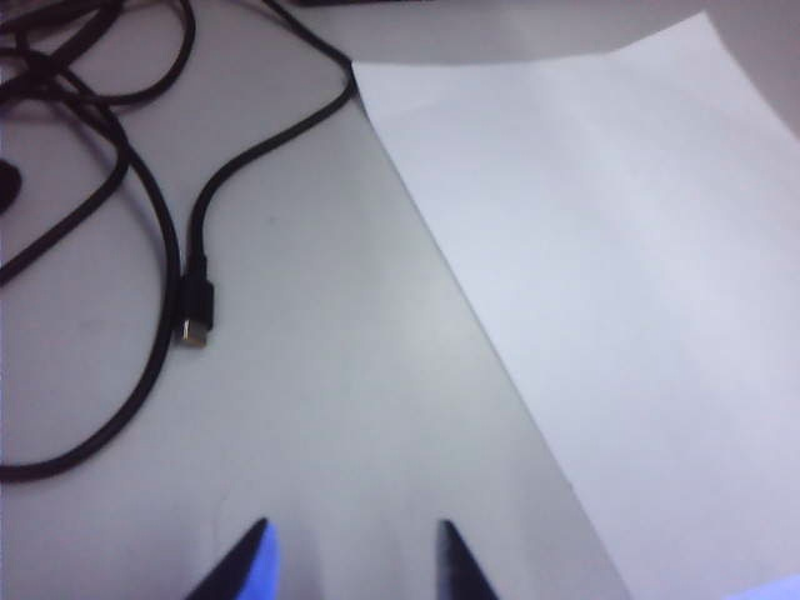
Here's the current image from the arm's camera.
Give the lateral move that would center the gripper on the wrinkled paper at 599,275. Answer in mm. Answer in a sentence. The lateral offset of the wrinkled paper at 599,275 from the gripper fingertips is 79 millimeters right.
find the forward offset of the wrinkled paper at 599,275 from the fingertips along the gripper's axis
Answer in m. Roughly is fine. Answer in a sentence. Along the tool axis, the wrinkled paper at 599,275 sits beyond the tool tip by 0.13 meters.
